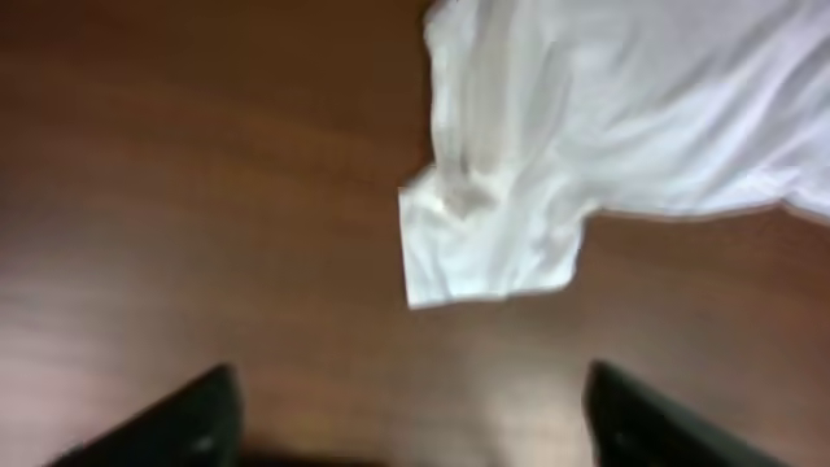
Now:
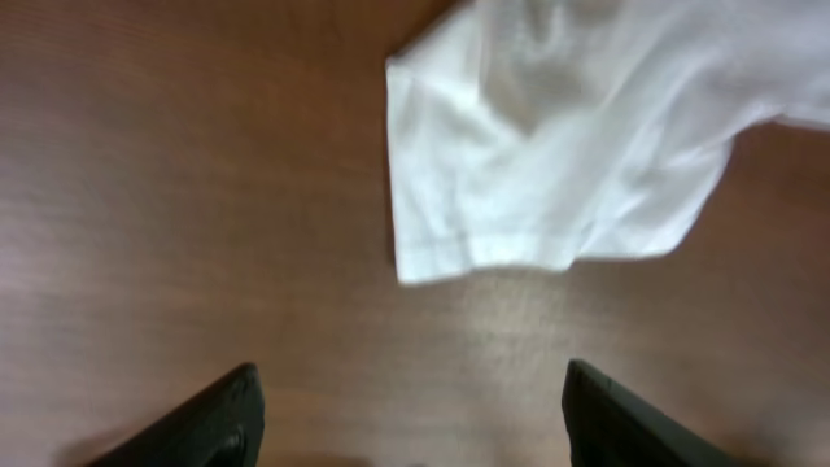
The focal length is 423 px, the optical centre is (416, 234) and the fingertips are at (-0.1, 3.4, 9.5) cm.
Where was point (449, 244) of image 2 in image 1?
[436, 284]
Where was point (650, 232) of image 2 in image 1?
[549, 274]
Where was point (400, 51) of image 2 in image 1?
[404, 184]
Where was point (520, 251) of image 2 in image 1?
[477, 287]
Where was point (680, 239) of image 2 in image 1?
[571, 276]
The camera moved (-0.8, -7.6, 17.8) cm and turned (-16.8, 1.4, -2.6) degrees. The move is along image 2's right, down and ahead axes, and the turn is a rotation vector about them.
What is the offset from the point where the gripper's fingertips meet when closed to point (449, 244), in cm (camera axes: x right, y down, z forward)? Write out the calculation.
In image 1: (436, 284)
Lens distortion: small
Corrected for the turn = (436, 284) rotated by (16.8, -1.4, 2.6) degrees = (426, 160)
Disparity in y = 160 - 244 = -84 px
Pixels from centre = 160 - 234 = -74 px
Depth = (focal length * move down - pixels from centre * move ahead) / disparity = (423 * (-7.6) - (-74) * 17.8) / (-84) = (-3214.8 - (-1317.2)) / (-84) = -1897.6 / (-84) = 22.6 cm
Right of the camera = (x - centre x) * depth / focal length = (449 - 416) * 22.6 / 423 = 1.8 cm
Down from the camera = (y - centre y) * depth / focal length = (244 - 234) * 22.6 / 423 = 0.5 cm
From the fingertips = (right, down, depth) - fingertips = (1.8, 0.5, 22.6) - (-0.1, 3.4, 9.5) = (1.9, -2.9, 13.1) cm
Between the fingers? no
